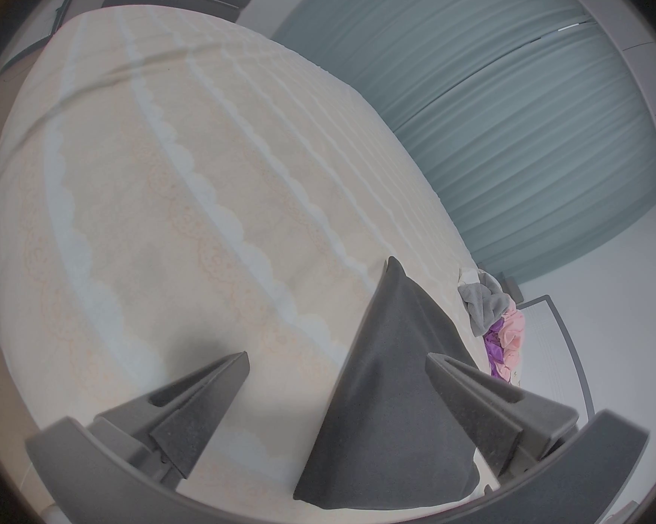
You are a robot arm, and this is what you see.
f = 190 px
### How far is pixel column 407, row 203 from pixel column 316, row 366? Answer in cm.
39.8 cm

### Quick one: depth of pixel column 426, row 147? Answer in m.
1.222 m

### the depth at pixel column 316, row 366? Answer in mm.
107 mm

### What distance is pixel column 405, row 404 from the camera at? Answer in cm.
11.2 cm

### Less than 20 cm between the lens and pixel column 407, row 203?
no

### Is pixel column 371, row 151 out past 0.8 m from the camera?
no

